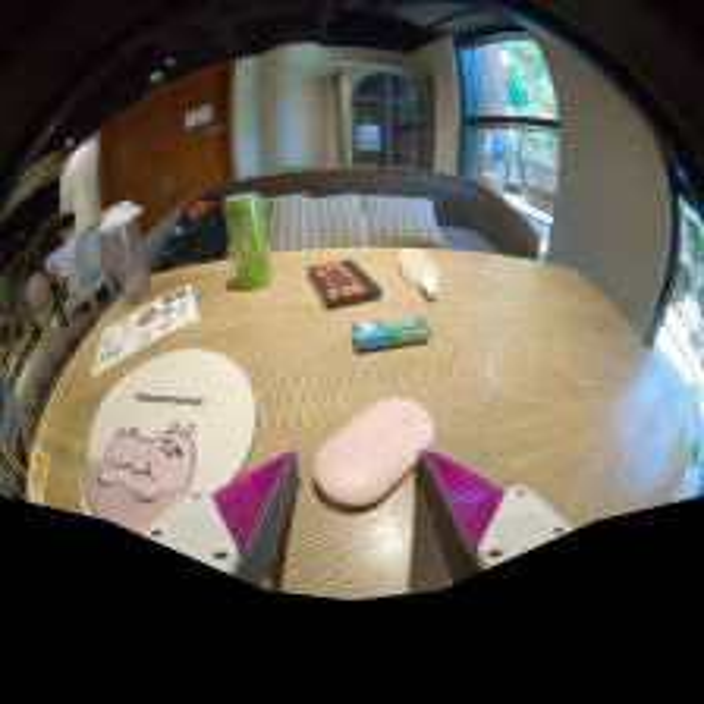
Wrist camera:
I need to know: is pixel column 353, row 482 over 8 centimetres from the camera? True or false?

True

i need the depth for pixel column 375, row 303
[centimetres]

36.7 centimetres

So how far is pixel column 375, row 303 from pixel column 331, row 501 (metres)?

0.262 metres

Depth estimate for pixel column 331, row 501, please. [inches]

6.9 inches

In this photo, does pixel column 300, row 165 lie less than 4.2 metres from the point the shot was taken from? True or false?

True

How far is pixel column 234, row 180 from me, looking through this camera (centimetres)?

227.7 centimetres

